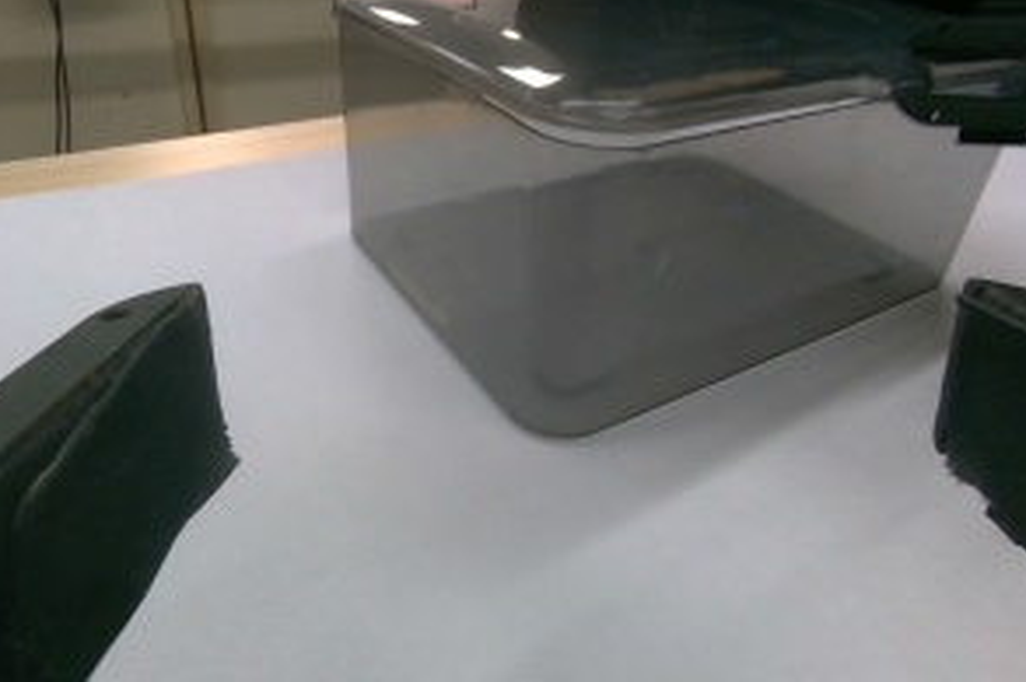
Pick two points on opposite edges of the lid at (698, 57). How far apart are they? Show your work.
Actual span ≈ 16.1 cm
Edges: (425, 57), (912, 57)
Span in pixels = 912 - 425 = 487 px
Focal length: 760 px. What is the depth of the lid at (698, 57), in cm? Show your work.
Depth = focal length × actual span / span in pixels = 760 × 16.1 / 487 = 25.1 cm
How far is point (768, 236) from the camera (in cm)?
23.6
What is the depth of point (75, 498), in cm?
6.4
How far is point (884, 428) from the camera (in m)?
0.25
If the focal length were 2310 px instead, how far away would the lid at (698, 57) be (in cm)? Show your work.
Depth = focal length × actual span / span in pixels = 2310 × 16.1 / 487 = 76.4 cm
